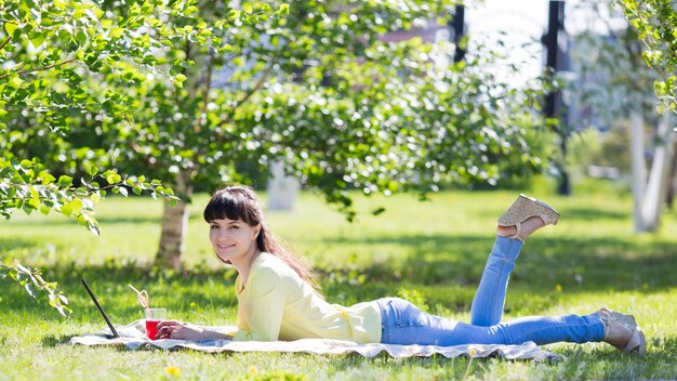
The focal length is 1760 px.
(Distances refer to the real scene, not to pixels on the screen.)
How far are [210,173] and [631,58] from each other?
7.43m

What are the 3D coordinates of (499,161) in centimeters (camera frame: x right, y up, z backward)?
(135, 24, -1483)

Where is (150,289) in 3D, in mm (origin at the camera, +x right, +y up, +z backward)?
(-1164, -614, -10921)

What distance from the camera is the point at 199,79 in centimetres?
1288

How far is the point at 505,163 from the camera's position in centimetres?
1303

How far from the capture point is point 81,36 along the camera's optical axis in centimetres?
652

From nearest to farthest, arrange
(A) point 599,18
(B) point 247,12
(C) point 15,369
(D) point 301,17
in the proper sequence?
(C) point 15,369 → (B) point 247,12 → (D) point 301,17 → (A) point 599,18

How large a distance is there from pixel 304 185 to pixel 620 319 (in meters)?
5.62

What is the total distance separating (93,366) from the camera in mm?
6489

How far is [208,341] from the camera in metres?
7.36

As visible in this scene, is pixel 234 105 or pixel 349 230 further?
pixel 349 230

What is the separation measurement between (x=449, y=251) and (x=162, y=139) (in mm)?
6744

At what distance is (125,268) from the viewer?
12.5m

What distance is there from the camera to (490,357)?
274 inches

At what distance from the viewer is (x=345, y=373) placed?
6.29 meters

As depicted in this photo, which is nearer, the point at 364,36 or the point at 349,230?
the point at 364,36

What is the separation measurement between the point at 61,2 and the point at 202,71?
5416 mm

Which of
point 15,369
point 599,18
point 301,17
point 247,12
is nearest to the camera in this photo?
point 15,369

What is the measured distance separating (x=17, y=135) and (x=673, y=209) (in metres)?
21.6

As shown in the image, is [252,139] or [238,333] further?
[252,139]

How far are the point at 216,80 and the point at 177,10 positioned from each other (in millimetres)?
5720

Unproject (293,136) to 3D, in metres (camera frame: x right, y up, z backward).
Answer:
(-0.31, 0.37, -12.03)

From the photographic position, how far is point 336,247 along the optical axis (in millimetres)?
17701
